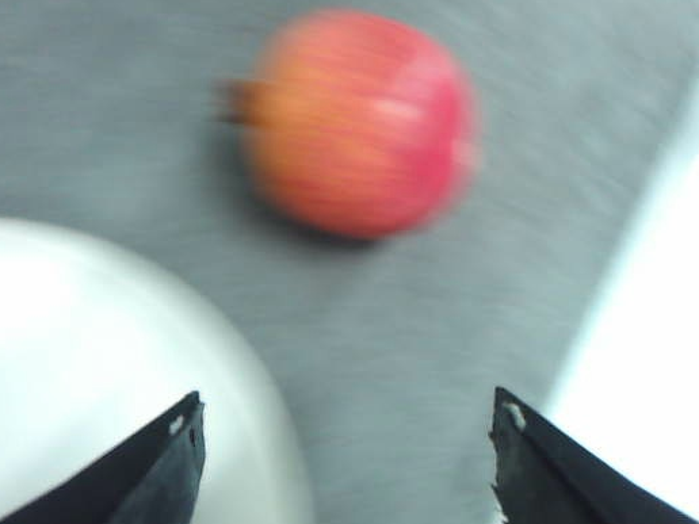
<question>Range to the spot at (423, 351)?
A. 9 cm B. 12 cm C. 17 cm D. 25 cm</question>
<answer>D. 25 cm</answer>
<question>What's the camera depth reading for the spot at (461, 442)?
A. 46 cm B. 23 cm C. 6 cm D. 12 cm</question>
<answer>B. 23 cm</answer>
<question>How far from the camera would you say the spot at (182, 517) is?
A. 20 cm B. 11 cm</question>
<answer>B. 11 cm</answer>
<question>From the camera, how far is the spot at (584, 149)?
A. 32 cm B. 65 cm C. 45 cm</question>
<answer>A. 32 cm</answer>
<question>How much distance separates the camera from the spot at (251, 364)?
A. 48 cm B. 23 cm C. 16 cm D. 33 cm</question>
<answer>B. 23 cm</answer>
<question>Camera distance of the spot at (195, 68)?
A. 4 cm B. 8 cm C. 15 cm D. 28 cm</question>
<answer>D. 28 cm</answer>
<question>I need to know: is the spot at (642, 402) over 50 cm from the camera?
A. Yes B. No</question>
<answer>B. No</answer>
